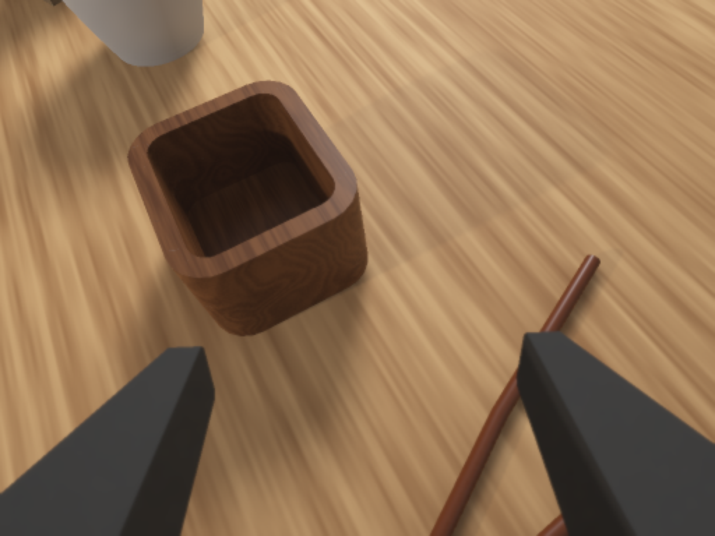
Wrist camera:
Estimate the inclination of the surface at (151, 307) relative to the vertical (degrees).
About 90 degrees.

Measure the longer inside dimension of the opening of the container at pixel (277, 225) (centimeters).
About 6.0 cm.

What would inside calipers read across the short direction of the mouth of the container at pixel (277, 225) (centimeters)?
About 5.1 cm.

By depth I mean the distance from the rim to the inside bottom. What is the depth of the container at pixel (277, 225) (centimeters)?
About 3.8 cm.

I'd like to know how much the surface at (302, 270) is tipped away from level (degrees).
About 90 degrees.

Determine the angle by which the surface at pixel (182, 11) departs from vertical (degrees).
About 14 degrees.

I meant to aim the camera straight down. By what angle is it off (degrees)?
About 31 degrees.

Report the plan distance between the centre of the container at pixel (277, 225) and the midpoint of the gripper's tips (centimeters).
About 9.4 cm.

